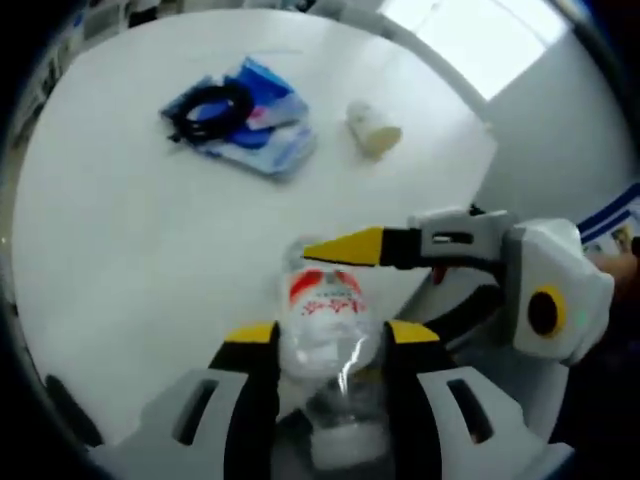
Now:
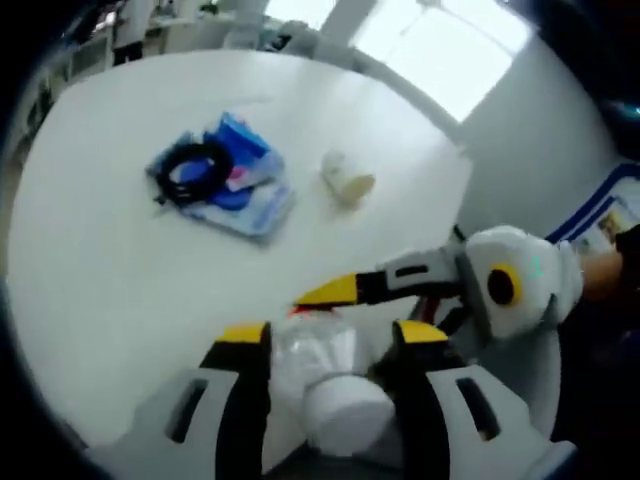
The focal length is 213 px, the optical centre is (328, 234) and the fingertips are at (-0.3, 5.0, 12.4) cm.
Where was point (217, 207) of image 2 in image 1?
[235, 145]
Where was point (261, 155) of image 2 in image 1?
[284, 95]
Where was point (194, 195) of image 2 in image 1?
[211, 133]
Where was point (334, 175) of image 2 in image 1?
[359, 123]
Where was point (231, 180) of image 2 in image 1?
[251, 119]
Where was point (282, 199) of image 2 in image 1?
[304, 140]
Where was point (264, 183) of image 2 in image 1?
[286, 125]
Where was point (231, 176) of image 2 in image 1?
[251, 115]
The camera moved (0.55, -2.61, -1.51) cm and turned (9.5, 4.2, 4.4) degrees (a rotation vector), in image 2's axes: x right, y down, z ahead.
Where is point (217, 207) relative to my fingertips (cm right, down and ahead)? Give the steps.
Same point in image 1: (235, 145)
Lens distortion: too large to triangulate
Depth ~ 24.2 cm
Right of the camera ~ -14.0 cm
Down from the camera ~ -3.5 cm
From the fingertips = (right, down, depth) - fingertips = (-14.0, -3.5, 24.2) - (-0.3, 5.0, 12.4) = (-13.7, -8.5, 11.8) cm
Between the fingers? no
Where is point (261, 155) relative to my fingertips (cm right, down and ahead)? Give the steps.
Same point in image 1: (284, 95)
Lens distortion: too large to triangulate
Depth ~ 26.0 cm
Right of the camera ~ -8.9 cm
Down from the camera ~ -10.6 cm
From the fingertips = (right, down, depth) - fingertips = (-8.9, -10.6, 26.0) - (-0.3, 5.0, 12.4) = (-8.6, -15.6, 13.6) cm
Between the fingers? no
